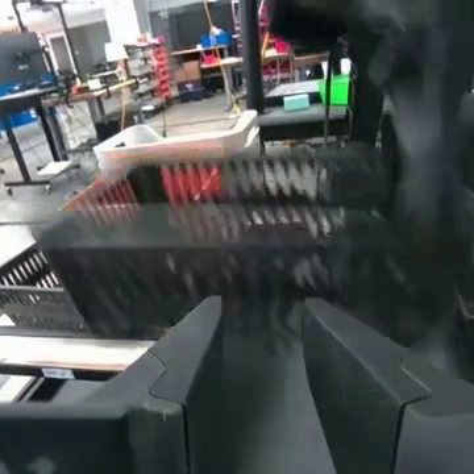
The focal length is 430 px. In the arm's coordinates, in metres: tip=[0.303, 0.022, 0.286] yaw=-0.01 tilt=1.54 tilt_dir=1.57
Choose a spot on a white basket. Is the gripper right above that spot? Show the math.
White basket: pixel (134, 146)
Spot straight below the gripper: below the picture
Error right in the picture ≈ -0.122 m
Error up in the picture ≈ 0.414 m
Picture right, in the arm's axes = (cos(yaw), sin(yaw)) = (cos(-0.01), sin(-0.01)) = (1.000, -0.010)
Picture up, in the arm's axes = (-sin(yaw), cos(yaw)) = (0.010, 1.000)
Move = error right × picture right + error up × picture up = -0.122 × (1.000, -0.010) + 0.414 × (0.010, 1.000) = (-0.118, 0.415) m
Goal = tip + move = (0.303, 0.022) + (-0.118, 0.415) = (0.185, 0.437) m
Length of the move = √((-0.118)² + 0.415²) = 0.431 m
Lined up (within 0.02 m)? 0.431 ≥ 0.02, so no
